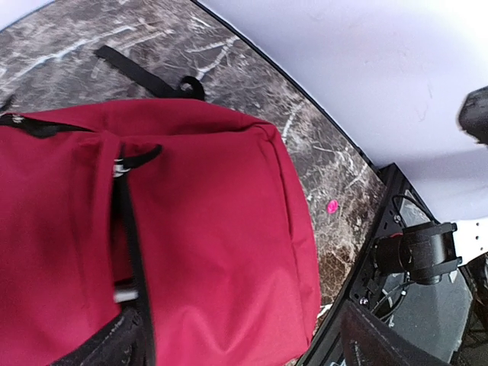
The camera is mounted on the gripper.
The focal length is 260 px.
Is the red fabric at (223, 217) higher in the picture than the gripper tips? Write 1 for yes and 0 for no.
1

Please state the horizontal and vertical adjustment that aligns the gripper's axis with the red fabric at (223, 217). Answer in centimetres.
left by 1.5 cm, down by 2.8 cm

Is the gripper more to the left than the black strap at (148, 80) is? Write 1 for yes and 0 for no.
0

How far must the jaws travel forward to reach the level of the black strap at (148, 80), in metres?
0.306 m

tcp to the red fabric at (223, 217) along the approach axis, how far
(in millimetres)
126 mm

